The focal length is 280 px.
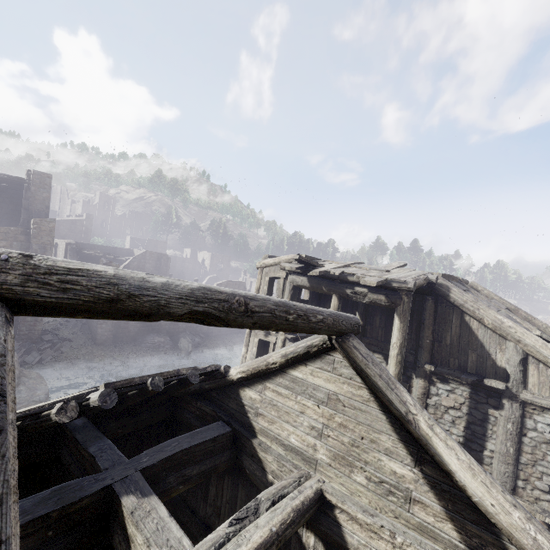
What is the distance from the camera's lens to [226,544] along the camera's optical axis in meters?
3.38

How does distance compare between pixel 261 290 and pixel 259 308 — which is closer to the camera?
pixel 259 308

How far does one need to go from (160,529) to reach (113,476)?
120cm

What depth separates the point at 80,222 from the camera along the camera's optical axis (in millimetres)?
51125

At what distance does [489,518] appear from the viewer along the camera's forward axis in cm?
335

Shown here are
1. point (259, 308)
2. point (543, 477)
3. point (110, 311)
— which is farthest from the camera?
point (543, 477)

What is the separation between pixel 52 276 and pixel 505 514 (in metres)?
5.26

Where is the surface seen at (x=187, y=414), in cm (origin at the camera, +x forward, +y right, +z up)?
(701, -222, -356)

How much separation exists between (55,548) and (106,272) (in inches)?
158

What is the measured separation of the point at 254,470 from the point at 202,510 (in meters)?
2.68

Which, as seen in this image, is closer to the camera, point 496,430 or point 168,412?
point 168,412

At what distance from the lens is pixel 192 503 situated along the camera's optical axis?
7012 mm

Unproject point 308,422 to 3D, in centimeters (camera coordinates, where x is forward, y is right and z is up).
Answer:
(512, 62, -274)

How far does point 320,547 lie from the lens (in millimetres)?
4672

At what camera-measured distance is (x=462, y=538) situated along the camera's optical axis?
11.6 feet

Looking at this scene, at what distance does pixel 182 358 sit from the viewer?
25.8m

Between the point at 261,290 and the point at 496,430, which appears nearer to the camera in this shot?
the point at 496,430

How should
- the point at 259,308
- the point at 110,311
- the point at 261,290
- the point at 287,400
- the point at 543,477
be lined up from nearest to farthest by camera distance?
the point at 110,311, the point at 259,308, the point at 287,400, the point at 543,477, the point at 261,290

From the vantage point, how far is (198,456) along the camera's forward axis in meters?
5.19

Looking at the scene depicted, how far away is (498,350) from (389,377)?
6.27 meters

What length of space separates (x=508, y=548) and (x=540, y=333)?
695cm

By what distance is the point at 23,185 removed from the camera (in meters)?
23.4

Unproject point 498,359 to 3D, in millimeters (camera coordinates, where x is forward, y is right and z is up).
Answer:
(8258, 6722, -2542)
